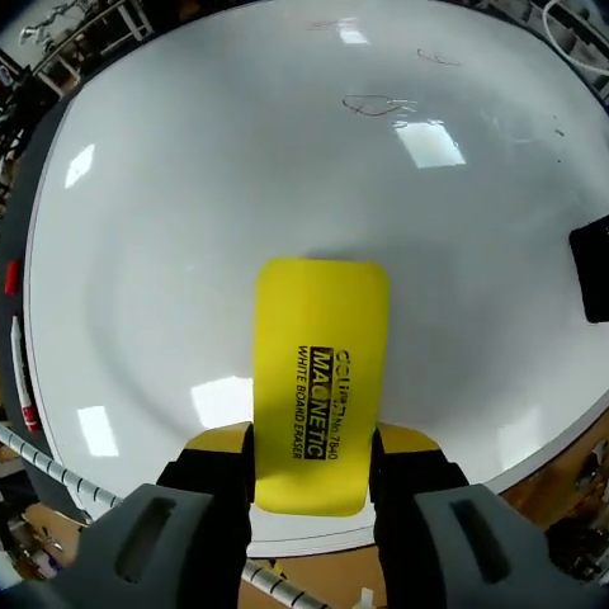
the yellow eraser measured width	4 cm
